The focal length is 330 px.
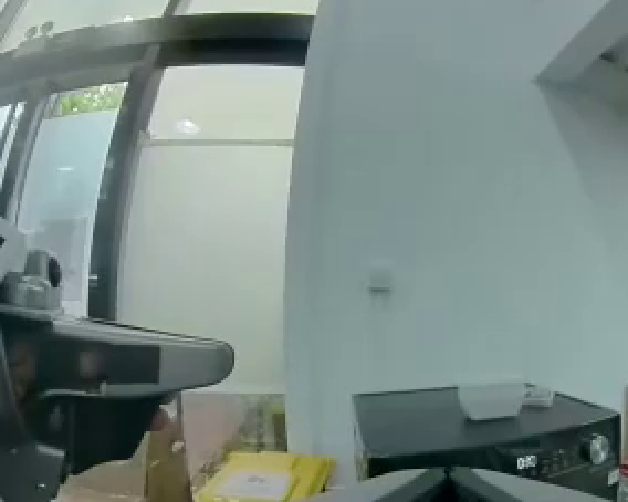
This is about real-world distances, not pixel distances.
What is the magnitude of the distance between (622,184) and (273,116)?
2.04m

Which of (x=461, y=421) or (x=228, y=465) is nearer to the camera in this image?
(x=461, y=421)

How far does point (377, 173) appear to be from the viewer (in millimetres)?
1446

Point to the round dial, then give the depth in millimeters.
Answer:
[595, 452], 448 millimeters

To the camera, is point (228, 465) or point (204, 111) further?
point (204, 111)

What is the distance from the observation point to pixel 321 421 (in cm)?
127.9

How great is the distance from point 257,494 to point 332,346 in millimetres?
611

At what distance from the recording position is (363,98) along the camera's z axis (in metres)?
1.52

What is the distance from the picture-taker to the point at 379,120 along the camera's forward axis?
149.2 centimetres

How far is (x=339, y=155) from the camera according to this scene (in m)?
1.47

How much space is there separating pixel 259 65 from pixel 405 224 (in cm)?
134.9

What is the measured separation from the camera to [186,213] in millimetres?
1832

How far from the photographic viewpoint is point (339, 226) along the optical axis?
4.641ft

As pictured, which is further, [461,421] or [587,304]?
[587,304]

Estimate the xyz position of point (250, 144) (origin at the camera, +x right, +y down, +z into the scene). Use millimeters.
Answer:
(-350, -563, 1884)

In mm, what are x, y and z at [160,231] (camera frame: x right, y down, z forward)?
(-800, -113, 1827)

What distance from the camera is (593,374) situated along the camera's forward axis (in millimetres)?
1194

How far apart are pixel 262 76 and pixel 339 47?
57.6 cm
